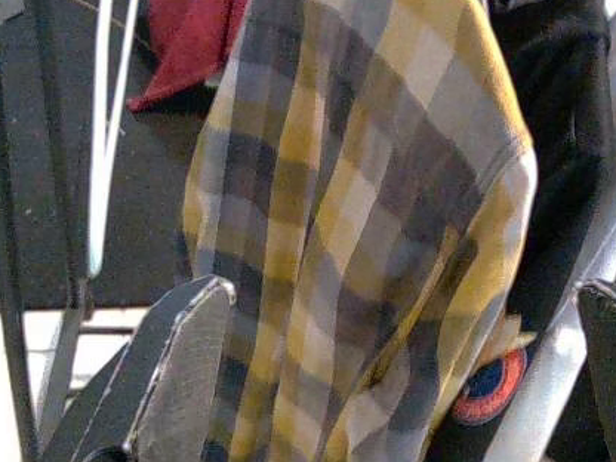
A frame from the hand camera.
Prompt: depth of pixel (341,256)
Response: 41.4 cm from the camera.

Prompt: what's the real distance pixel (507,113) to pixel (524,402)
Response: It's about 17.6 cm.

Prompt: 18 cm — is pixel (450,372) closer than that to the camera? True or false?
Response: false

